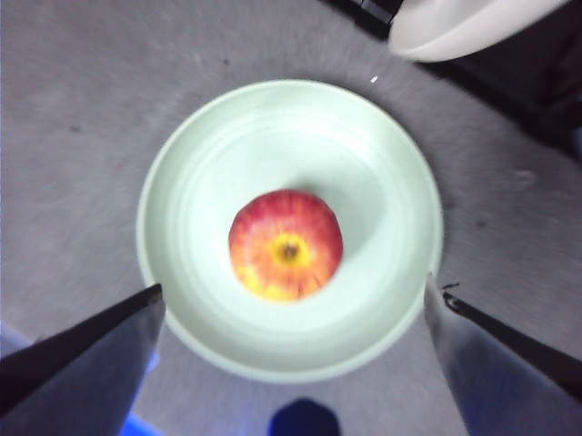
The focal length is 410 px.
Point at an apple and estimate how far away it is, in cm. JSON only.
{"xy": [286, 243], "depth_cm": 22.9}
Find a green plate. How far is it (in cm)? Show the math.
Pixel: (210, 154)
Endpoints: (136, 231), (442, 231)
Size in pixels = 442 - 136 = 306 px
Real size: about 20.3 cm
Depth = focal length * real size / size in pixels = 410 * 20.3 / 306 = 27.2 cm
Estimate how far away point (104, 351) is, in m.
0.095
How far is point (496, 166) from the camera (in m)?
0.294
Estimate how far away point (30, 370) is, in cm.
7.7
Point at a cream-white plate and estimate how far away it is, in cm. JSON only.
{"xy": [464, 22], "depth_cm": 16.9}
